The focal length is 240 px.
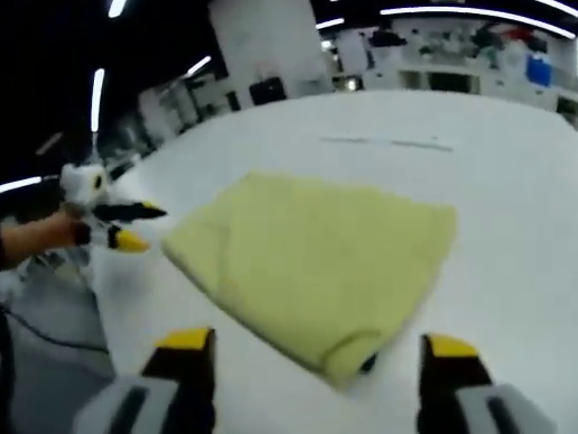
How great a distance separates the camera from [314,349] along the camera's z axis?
15.6 cm

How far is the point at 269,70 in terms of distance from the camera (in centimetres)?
242.6

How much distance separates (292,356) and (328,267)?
9.1cm

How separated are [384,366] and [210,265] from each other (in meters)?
0.23

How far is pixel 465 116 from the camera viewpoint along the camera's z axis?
0.45 m

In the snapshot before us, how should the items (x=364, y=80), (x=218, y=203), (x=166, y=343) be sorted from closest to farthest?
(x=166, y=343) → (x=218, y=203) → (x=364, y=80)

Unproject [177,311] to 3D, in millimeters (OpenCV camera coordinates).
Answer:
(-131, 106, 235)

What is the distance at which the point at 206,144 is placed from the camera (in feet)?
3.08

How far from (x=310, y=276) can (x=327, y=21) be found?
20.360ft

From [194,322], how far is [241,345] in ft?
0.22

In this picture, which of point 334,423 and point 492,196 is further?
point 492,196

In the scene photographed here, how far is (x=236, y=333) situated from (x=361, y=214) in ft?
0.61

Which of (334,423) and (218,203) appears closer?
(334,423)

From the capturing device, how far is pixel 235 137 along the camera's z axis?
0.83 m

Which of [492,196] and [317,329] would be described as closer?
[317,329]

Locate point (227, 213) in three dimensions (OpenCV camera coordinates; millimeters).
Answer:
(-97, -6, 366)

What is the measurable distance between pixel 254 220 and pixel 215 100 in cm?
584.5

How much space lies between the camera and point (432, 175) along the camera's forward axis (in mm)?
291

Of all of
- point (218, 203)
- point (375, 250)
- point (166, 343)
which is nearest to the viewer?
point (166, 343)

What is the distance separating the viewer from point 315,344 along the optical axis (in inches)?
6.26

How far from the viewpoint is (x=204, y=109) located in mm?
5393

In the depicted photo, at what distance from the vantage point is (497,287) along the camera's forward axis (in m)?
0.14

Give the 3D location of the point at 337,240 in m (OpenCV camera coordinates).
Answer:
(0.051, 0.025, 0.243)
